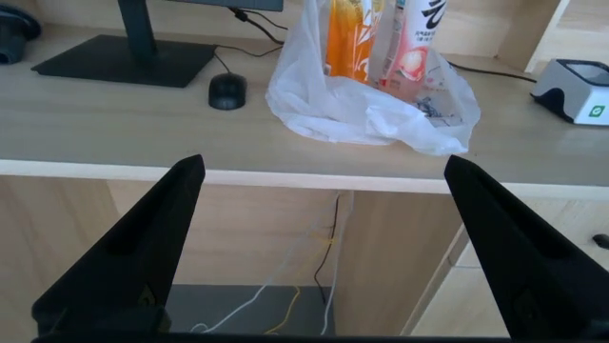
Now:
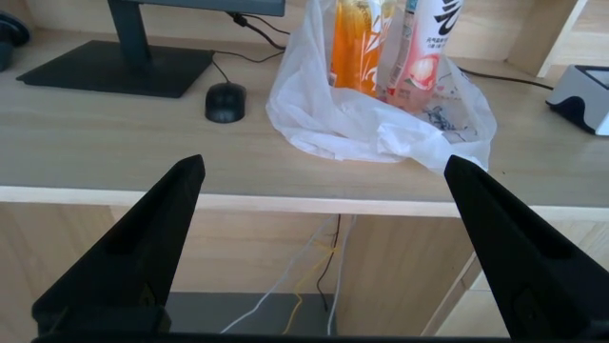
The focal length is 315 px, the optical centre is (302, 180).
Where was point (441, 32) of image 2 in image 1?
[428, 26]
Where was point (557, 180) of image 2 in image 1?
[534, 162]
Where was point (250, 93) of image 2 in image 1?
[251, 84]
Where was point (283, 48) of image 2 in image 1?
[281, 42]
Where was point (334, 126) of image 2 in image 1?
[328, 111]
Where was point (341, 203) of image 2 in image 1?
[335, 179]
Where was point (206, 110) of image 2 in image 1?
[210, 98]
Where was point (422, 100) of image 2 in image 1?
[411, 91]
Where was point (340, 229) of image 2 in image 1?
[337, 218]
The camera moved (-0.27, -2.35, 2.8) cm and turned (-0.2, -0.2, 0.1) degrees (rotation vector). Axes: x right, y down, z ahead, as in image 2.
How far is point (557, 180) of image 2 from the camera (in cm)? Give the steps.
In image 1: (534, 162)
Lens distortion: small
Without the rotation = (534, 162) rotated by (0.2, 0.2, -0.1) degrees = (536, 160)
Shift in x = 536 − 557 = -21 px
Pixels from centre = 536 − 302 = 234 px
Depth = (focal length × move right − pixels from centre × move ahead) / shift = (315 × (-0.27) − 234 × 2.8) / (-21) = (-85.05 − 655.2) / (-21) = -740.25 / (-21) = 35.2 cm
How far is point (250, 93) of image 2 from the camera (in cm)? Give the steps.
In image 1: (251, 84)
Lens distortion: small
Without the rotation = (251, 84) rotated by (0.2, 0.2, -0.1) degrees = (252, 83)
Shift in y = 83 − 93 = -10 px
Pixels from centre = 83 − 180 = -97 px
Depth = (focal length × move down − pixels from centre × move ahead) / shift = (315 × (-2.35) − (-97) × 2.8) / (-10) = (-740.25 − (-271.6)) / (-10) = -468.65 / (-10) = 46.9 cm
